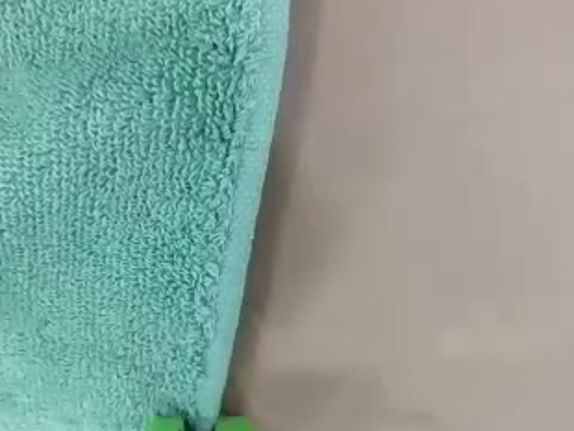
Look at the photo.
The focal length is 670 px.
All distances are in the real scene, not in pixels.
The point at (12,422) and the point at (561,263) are 0.137m apart.
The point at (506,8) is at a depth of 0.128m.
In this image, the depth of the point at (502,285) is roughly 0.144m.
